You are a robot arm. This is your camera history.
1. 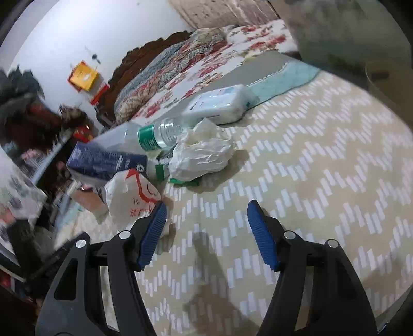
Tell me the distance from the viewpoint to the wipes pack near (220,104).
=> Around 201 millimetres.
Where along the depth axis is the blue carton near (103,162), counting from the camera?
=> Around 171 millimetres.
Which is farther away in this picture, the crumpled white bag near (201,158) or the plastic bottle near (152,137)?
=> The plastic bottle.
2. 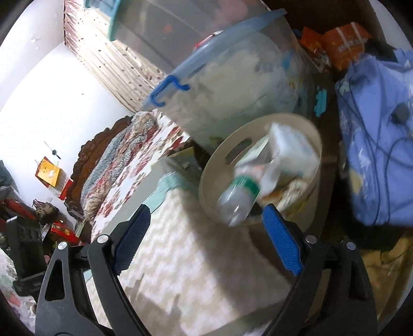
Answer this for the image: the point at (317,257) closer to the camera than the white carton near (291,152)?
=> Yes.
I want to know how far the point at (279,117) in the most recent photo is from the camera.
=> Around 264 millimetres.
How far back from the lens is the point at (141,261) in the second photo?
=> Around 239 millimetres.
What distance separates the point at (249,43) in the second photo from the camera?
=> Around 211 millimetres.
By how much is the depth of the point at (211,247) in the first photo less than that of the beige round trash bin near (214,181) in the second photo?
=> 188 millimetres.
